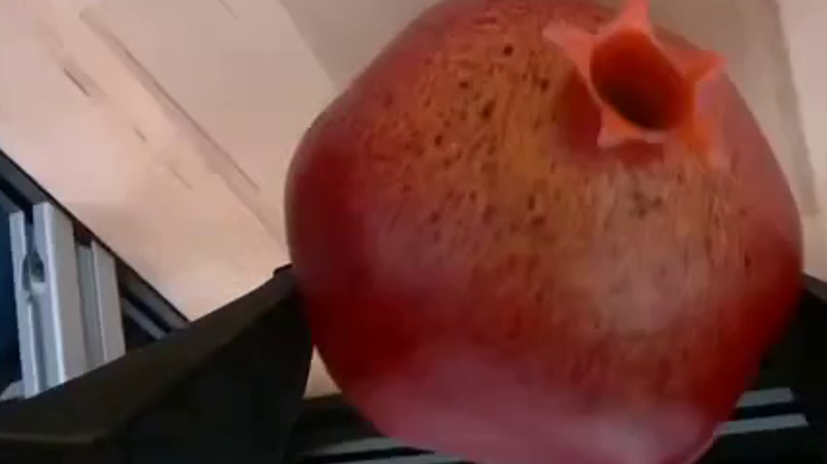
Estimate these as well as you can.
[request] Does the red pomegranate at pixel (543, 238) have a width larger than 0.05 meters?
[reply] yes
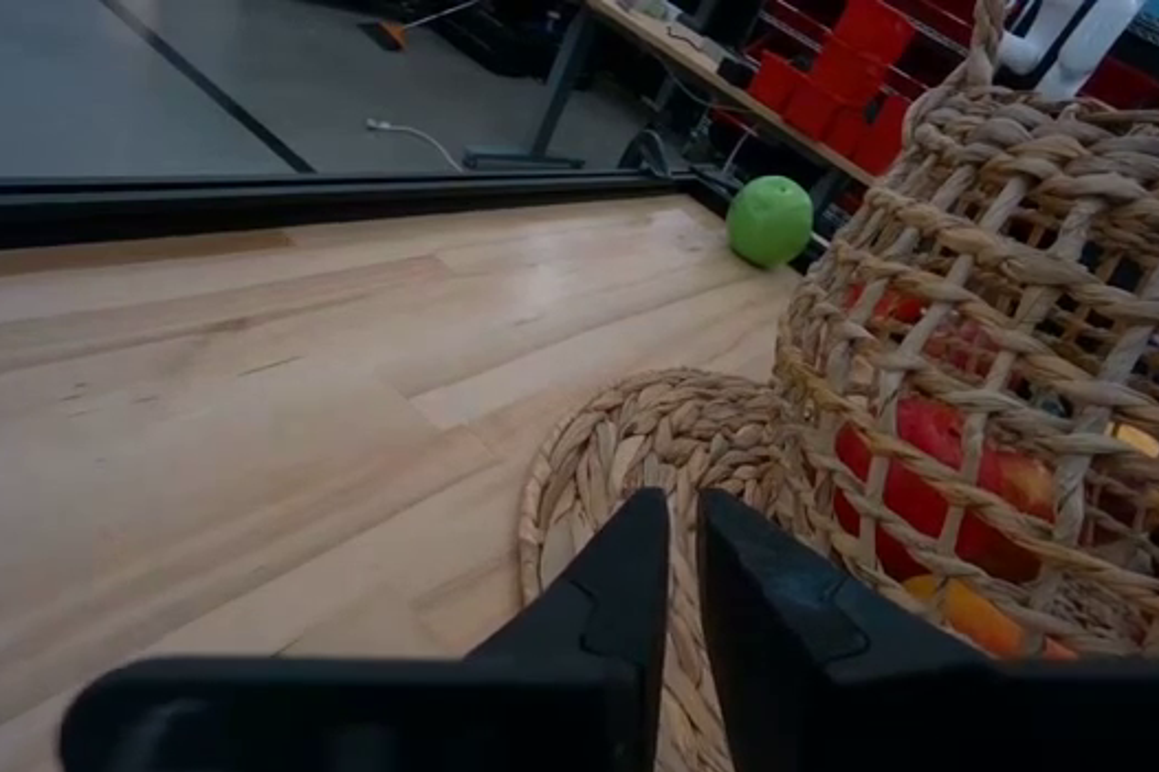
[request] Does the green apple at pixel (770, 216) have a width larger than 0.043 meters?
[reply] yes
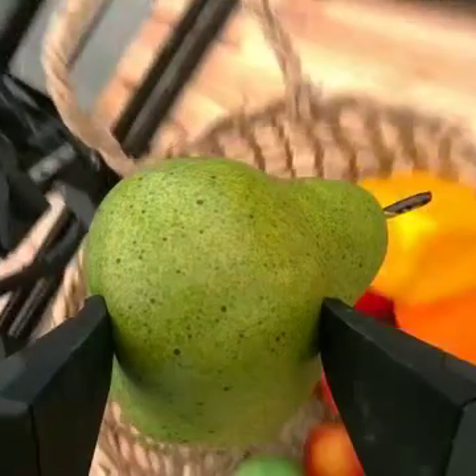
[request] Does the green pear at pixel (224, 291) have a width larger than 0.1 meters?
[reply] no
